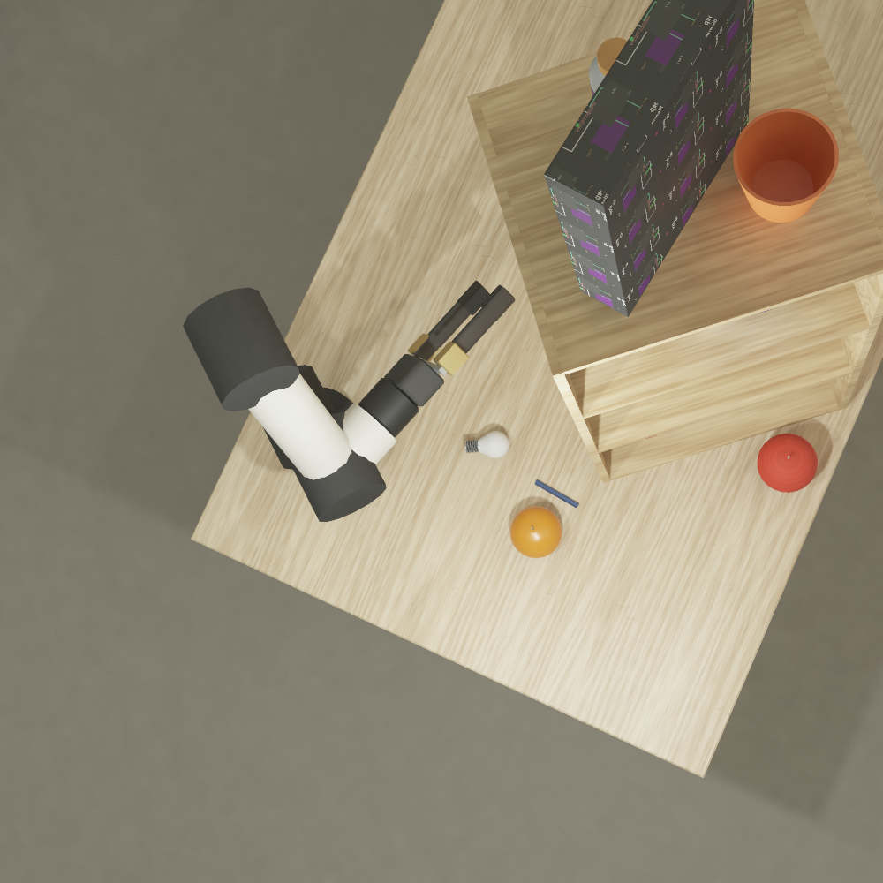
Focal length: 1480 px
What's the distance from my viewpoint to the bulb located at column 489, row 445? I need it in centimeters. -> 182 cm
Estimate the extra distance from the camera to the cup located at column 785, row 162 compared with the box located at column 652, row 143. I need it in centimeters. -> 24 cm
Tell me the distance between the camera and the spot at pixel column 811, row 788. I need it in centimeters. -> 249 cm
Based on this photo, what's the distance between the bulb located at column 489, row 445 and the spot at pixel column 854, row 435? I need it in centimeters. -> 102 cm
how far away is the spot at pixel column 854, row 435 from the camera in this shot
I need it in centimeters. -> 259 cm
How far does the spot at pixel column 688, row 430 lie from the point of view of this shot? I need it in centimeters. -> 180 cm
